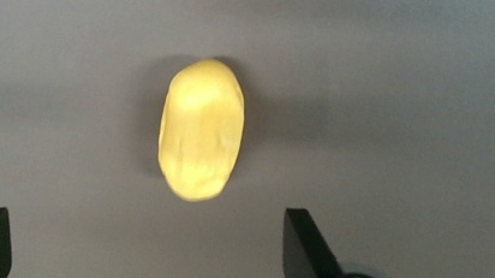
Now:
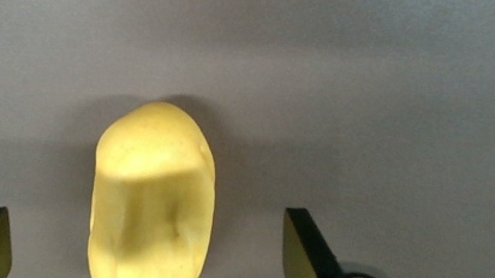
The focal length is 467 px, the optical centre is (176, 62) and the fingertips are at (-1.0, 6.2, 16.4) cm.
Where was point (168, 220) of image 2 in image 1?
[217, 133]
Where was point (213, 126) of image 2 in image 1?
[246, 78]
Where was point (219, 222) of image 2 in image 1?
[246, 143]
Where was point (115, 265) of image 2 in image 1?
[178, 159]
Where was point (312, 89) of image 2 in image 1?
[321, 55]
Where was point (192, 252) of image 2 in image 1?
[228, 154]
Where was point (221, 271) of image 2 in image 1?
[245, 180]
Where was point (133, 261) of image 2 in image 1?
[190, 157]
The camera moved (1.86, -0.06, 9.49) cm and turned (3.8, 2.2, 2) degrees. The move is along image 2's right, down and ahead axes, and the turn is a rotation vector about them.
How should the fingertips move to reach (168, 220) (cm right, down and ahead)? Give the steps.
Same point in image 1: (217, 133)
Lens distortion: small
With the camera's turn undone = (217, 133) rotated by (-3.8, -2.2, -2) degrees = (202, 164)
Disparity in y = 164 − 220 = -56 px
Pixels from centre = 164 − 62 = 102 px
Depth = (focal length × move down − pixels from centre × move ahead) ÷ disparity = (467 × (-0.06) − 102 × 9.49) ÷ (-56) = (-28.02 − 967.98) ÷ (-56) = -996 ÷ (-56) = 17.8 cm
Right of the camera = (x − centre x) × depth ÷ focal length = (168 − 176) × 17.8 ÷ 467 = -0.3 cm
Down from the camera = (y − centre y) × depth ÷ focal length = (220 − 62) × 17.8 ÷ 467 = 6.0 cm
Offset = (right, down, depth) − fingertips = (-0.3, 6.0, 17.8) − (-1.0, 6.2, 16.4) = (0.7, -0.2, 1.4) cm
Between the fingers? maybe
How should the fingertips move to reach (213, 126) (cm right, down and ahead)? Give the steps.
Same point in image 1: (246, 78)
Lens distortion: small, but the point shifts too little to triangulate reliably
Estimated depth ≈ 21.6 cm
Right of the camera = (x − centre x) × depth ÷ focal length = (213 − 176) × 21.6 ÷ 467 = 1.7 cm
Down from the camera = (y − centre y) × depth ÷ focal length = (126 − 62) × 21.6 ÷ 467 = 3.0 cm
Offset = (right, down, depth) − fingertips = (1.7, 3.0, 21.6) − (-1.0, 6.2, 16.4) = (2.7, -3.2, 5.2) cm
Between the fingers? no
